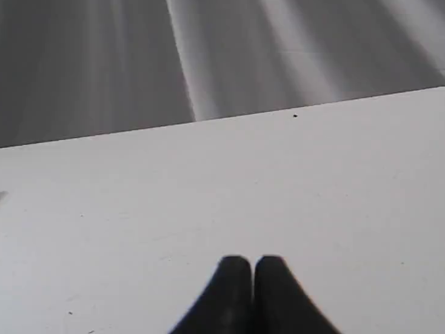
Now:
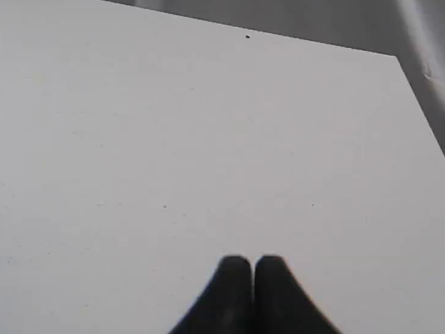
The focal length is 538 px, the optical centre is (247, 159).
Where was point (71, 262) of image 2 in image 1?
out of view
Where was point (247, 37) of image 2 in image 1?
[294, 116]
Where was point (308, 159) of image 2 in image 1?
[381, 216]
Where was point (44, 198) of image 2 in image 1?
[145, 327]
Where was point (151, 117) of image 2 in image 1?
[222, 221]
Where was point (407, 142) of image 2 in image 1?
out of view
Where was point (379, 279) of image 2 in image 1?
out of view
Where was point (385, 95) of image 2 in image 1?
[441, 129]
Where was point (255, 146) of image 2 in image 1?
[325, 219]
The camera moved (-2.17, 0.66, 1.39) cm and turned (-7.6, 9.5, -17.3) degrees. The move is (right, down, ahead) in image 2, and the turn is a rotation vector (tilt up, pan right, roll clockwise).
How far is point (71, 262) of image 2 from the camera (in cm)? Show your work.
Same point in image 1: out of view, so can't triangulate
Depth: about 28.6 cm
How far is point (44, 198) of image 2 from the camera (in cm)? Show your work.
Same point in image 1: (145, 327)
Lens distortion: small
With the camera's turn undone = (145, 327) rotated by (7.6, -9.5, 17.3) degrees = (18, 207)
Disparity in x = 18 - 44 = -26 px
Pixels from centre = 18 - 247 = -229 px
Depth = (focal length * move right - pixels from centre * move ahead) / disparity = (538 * (-2.17) - (-229) * 1.39) / (-26) = (-1167.46 - (-318.31)) / (-26) = -849.15 / (-26) = 32.7 cm
